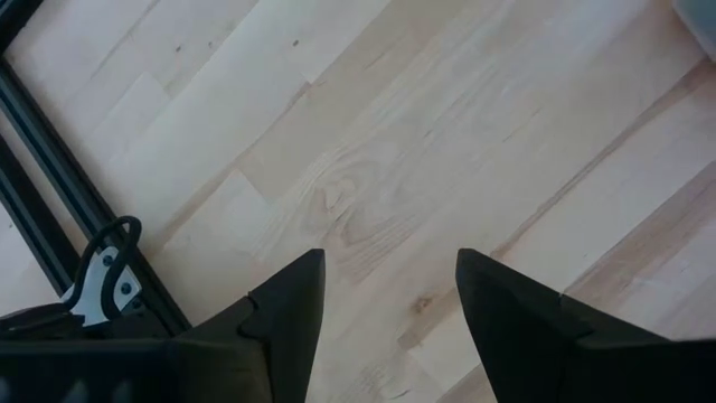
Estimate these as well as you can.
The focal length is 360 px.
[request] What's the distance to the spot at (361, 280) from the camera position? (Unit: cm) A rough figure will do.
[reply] 27 centimeters or so.
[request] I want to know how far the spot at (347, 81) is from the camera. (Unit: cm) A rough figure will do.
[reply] Looks like 29 centimeters.
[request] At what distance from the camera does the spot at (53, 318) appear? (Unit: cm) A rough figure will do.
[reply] Its depth is about 19 centimeters.
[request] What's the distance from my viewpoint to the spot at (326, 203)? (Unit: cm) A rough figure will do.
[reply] Around 28 centimeters.
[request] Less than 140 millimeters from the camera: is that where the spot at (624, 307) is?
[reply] nope
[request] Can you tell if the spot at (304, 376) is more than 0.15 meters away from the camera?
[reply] nope
